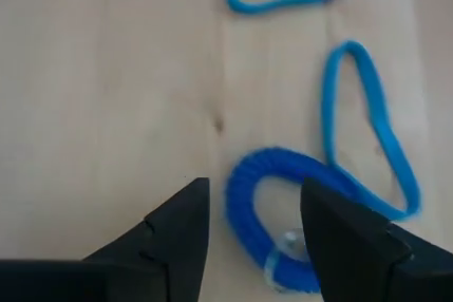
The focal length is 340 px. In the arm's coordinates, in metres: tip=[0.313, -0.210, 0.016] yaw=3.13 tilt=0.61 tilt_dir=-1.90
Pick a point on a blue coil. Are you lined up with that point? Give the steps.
Blue coil: pixel (250, 209)
Where the gripper would land if lowered straight down: (241, 196)
Error right in the image: about 0.003 m
Error up in the image: about -0.004 m
Image right, in the arm's axes = (cos(yaw), sin(yaw)) = (cos(3.13), sin(3.13)) = (-1.000, 0.012)
Image up, in the arm's axes = (-sin(yaw), cos(yaw)) = (-0.012, -1.000)
Move = error right * image right + error up * image up = 0.003 * (-1.000, 0.012) + (-0.004) * (-0.012, -1.000) = (-0.003, 0.004) m
New position = tip + move = (0.313, -0.210) + (-0.003, 0.004) = (0.310, -0.206) m
Length of the move = sqrt((-0.003)^2 + 0.004^2) = 0.005 m
Lined up (within 0.02 m)? 0.005 < 0.02, so yes
